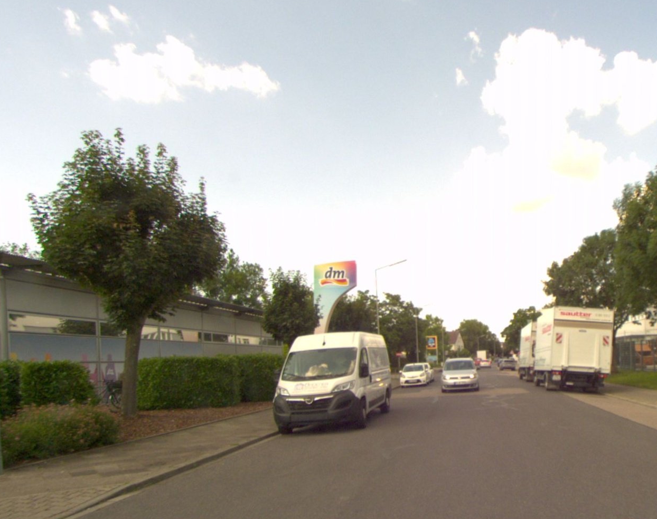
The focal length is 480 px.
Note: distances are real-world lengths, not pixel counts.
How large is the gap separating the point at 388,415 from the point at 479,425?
407 centimetres

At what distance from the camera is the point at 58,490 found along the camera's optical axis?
25.1ft

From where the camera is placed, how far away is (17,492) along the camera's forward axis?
25.2 ft

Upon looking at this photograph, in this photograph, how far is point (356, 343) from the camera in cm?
1235

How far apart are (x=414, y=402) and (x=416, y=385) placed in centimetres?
979

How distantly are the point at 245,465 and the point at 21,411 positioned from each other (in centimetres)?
511

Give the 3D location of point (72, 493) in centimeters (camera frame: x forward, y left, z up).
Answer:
(744, 346, -331)

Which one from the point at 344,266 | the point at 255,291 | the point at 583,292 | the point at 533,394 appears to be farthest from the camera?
the point at 255,291

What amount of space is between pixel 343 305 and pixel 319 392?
2627 cm

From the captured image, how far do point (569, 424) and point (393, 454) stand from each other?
491 cm

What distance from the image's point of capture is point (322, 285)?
34407 millimetres

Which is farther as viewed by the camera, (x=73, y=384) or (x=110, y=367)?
(x=110, y=367)

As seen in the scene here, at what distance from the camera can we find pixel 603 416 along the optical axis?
36.9 ft

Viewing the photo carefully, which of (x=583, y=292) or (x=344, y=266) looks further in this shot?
(x=344, y=266)

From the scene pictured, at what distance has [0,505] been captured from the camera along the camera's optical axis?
7074mm

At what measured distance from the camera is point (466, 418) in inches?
483

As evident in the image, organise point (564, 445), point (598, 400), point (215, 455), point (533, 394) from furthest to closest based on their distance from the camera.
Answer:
point (533, 394), point (598, 400), point (215, 455), point (564, 445)

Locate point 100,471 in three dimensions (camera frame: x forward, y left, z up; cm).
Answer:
(879, 365, -357)

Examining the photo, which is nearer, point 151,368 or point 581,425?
point 581,425

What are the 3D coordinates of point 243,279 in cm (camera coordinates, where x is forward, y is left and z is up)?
(5760, 840, -250)

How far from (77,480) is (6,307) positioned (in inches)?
480

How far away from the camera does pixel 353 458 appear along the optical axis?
8.26 metres

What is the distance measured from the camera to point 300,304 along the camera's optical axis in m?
26.4
